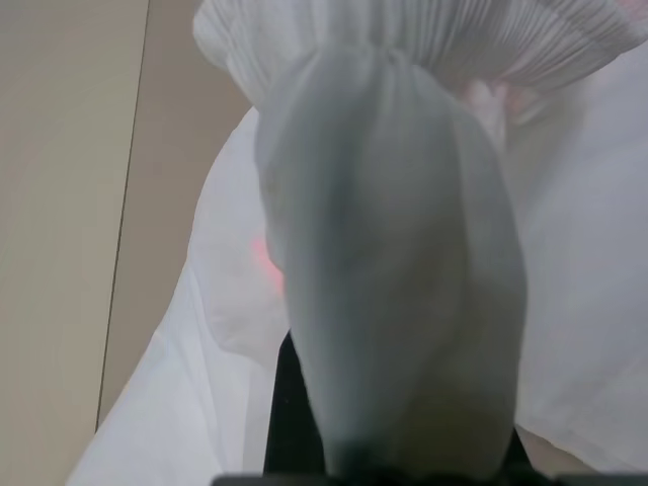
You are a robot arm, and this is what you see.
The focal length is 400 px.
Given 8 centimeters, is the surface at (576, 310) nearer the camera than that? no
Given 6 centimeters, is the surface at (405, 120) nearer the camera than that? no
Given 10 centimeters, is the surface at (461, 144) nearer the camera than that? yes
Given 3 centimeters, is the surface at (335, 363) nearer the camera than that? no
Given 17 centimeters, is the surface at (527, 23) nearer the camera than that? yes
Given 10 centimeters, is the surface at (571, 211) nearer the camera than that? no
